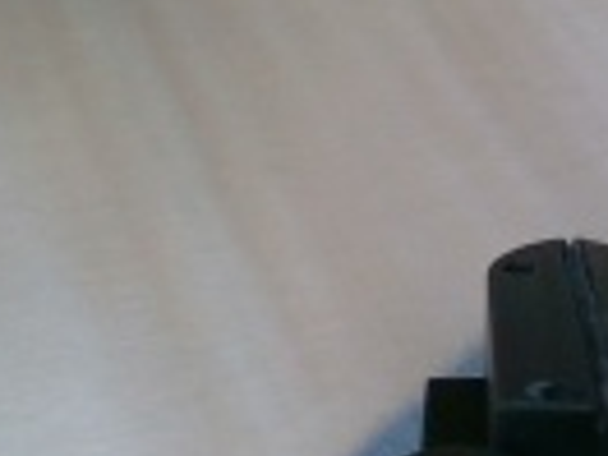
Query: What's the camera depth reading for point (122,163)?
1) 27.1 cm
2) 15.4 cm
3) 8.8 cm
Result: 2) 15.4 cm
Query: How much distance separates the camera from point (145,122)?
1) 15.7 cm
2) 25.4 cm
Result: 1) 15.7 cm
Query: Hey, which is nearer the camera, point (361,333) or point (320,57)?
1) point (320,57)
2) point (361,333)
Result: 2) point (361,333)
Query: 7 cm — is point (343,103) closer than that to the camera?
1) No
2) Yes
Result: 1) No
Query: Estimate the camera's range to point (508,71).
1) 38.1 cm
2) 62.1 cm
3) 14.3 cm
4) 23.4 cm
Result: 3) 14.3 cm
